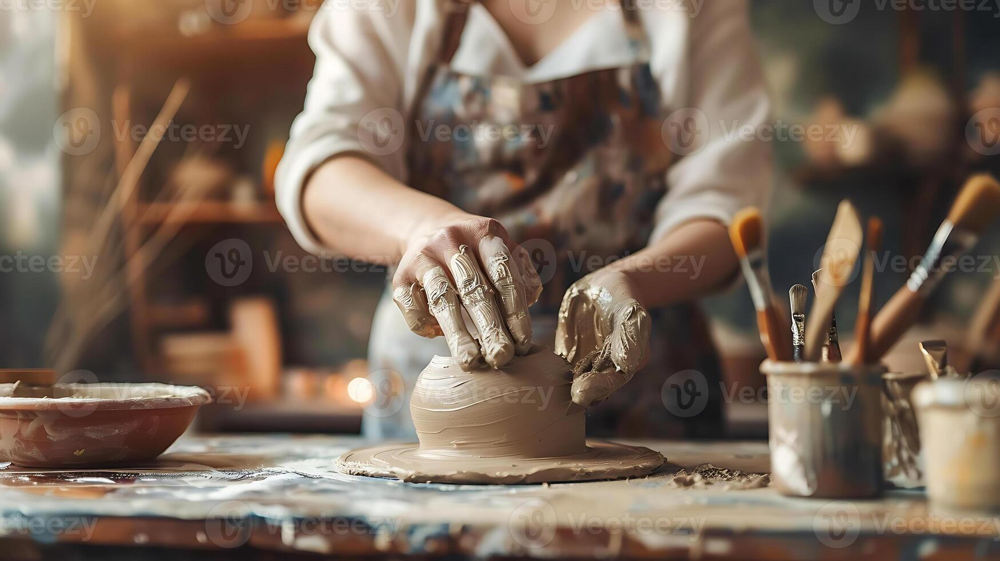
- The small pot at 825,429 is how far from the camera, in cm?
- 86.9 centimetres
- camera to the clay slab on wheel at 500,429 distance pls
[cm]
- 101.8 centimetres
- How far is the clay modeling tool at 833,276 from me, looking through this camera, in cm?
- 87.9 centimetres
- Need the camera-distance difference: pixel 549,62 minus pixel 9,438. [cm]
- 39.3 centimetres
- what depth is pixel 448,40 at
[cm]
- 141.7 centimetres
- distance camera pixel 335,185
[cm]
- 131.6 centimetres
- Based on this photo, what's the distance between the clay slab on wheel at 500,429 and the small pot at 825,429, in cm?
- 27.0 centimetres
